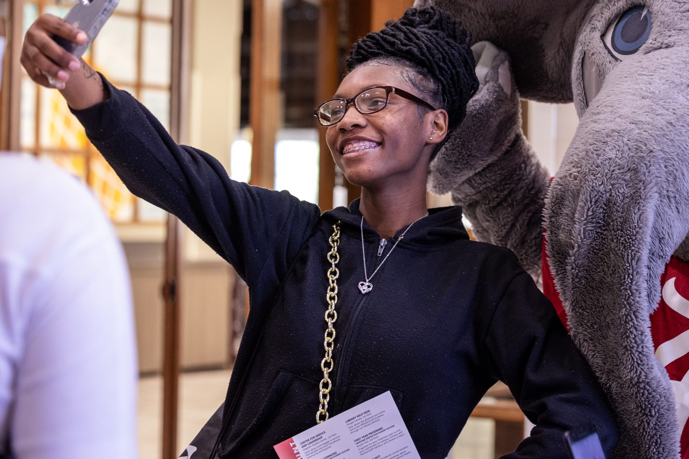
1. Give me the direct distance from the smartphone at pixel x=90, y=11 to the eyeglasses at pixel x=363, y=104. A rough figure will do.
46 cm
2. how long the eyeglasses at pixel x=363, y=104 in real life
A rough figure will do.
18 cm
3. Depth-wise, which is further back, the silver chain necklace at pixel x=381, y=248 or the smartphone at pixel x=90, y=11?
the silver chain necklace
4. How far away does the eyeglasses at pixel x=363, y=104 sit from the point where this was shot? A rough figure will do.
208 cm
